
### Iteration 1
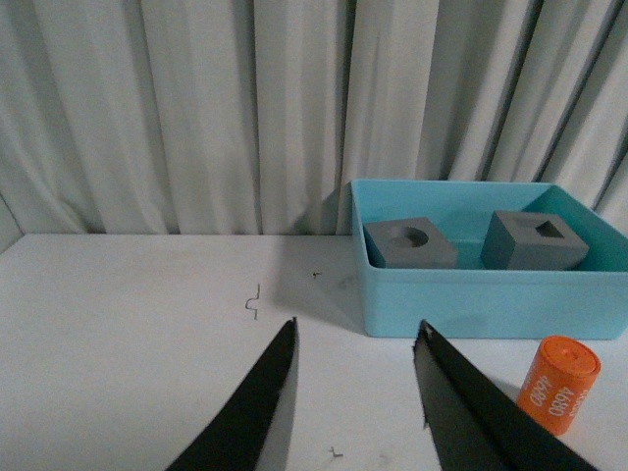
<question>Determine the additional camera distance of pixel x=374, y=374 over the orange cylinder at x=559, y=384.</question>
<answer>Approximately 3.6 in.</answer>
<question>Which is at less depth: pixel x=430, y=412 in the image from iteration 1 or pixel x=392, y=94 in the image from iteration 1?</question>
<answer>Pixel x=430, y=412 in the image from iteration 1 sits closer.</answer>

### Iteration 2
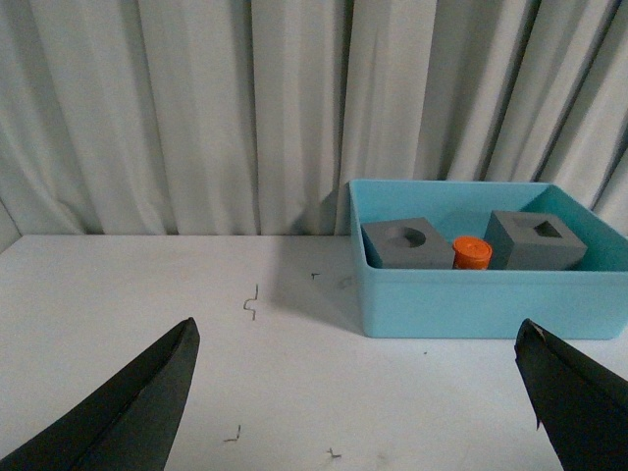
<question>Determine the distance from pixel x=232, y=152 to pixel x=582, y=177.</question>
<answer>Around 20.7 in, point to point.</answer>
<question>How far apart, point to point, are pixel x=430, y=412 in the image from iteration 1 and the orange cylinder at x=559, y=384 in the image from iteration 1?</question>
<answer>About 11.8 in.</answer>
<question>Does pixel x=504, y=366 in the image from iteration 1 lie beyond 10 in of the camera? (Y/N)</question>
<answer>Y</answer>
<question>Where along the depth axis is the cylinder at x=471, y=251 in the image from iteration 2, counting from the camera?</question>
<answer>Around 17.6 in.</answer>
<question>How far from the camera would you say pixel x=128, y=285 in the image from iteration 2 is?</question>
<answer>Roughly 20.9 in from the viewpoint.</answer>
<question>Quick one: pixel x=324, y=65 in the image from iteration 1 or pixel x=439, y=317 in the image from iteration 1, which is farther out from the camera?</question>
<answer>Pixel x=324, y=65 in the image from iteration 1 is further away.</answer>
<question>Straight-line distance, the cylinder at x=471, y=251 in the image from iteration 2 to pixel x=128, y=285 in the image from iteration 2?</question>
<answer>Estimated: 17.5 in.</answer>
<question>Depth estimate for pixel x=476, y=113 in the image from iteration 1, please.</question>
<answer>Around 21.1 in.</answer>
